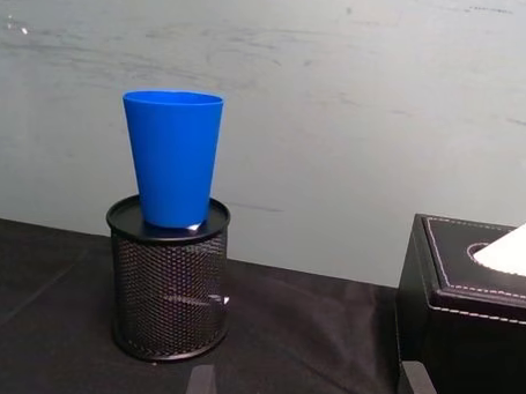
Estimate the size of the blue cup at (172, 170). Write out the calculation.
Actual size ≈ 9.3 cm
Edges: (172, 91), (172, 227)
Apparent size = 227 - 91 = 136 px
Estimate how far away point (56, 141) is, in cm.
77.2
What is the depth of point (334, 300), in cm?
40.9
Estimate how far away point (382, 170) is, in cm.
66.4
